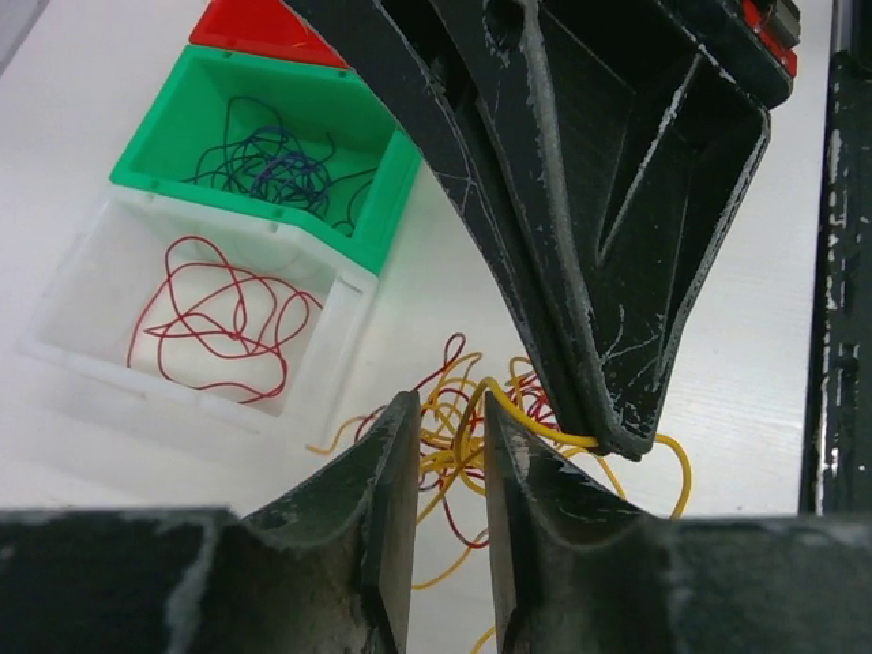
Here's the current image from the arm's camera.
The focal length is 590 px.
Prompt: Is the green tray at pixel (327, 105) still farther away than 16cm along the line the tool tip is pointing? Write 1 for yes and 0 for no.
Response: 1

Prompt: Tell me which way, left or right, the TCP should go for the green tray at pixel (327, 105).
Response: The side of the gripper that the green tray at pixel (327, 105) is on is the left.

